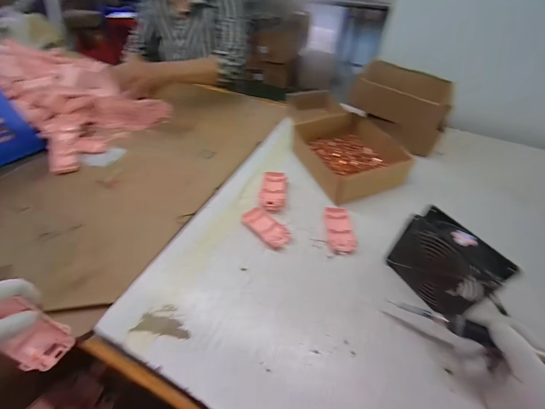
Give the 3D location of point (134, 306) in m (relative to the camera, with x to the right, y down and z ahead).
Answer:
(-0.198, 0.146, 0.367)

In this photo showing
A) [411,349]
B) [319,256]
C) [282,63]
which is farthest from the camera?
[282,63]

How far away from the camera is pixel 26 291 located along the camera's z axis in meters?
0.318

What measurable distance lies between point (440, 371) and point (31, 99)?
3.233 feet

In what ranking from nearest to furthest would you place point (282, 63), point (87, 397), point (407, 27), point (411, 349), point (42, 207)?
point (411, 349), point (42, 207), point (87, 397), point (407, 27), point (282, 63)

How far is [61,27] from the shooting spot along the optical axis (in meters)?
1.214

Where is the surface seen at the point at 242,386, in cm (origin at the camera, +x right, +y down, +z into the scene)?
(-3.6, 21.8, 30.6)

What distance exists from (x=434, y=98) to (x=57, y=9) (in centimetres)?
160.2

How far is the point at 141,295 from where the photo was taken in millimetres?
378

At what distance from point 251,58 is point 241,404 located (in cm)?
255.5

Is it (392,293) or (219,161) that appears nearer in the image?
(392,293)

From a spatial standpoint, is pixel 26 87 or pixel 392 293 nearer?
pixel 392 293

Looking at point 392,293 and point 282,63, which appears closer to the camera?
point 392,293

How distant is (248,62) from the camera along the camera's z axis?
227.7 cm

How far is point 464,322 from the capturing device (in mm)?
299

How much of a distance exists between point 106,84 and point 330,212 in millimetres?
802

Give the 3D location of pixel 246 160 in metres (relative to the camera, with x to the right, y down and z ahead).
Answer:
(-0.061, -0.104, 0.604)

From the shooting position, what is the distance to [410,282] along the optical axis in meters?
0.393

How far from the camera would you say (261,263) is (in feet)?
1.367

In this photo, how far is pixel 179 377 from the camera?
0.311m

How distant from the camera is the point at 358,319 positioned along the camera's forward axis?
362 millimetres

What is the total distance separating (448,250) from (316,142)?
379mm

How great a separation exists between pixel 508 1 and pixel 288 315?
3.791 feet
